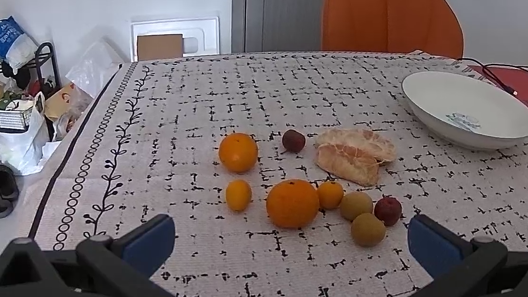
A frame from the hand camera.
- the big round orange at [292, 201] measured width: 4.2 cm
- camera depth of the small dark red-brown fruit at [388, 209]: 28.6 cm
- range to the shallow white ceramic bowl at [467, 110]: 49.0 cm
